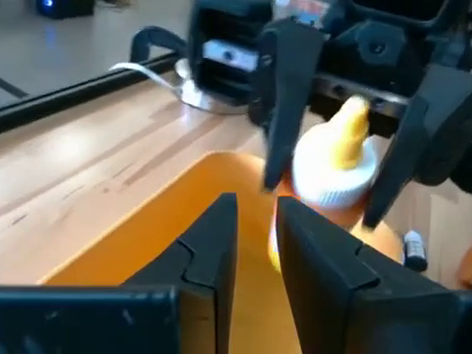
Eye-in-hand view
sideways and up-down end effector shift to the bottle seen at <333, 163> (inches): 1 to the right; 0 up
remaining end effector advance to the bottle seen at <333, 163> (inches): 1
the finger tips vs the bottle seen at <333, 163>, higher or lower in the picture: lower
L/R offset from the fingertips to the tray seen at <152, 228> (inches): 2 to the left
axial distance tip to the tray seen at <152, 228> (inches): 4
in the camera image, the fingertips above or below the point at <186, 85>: below
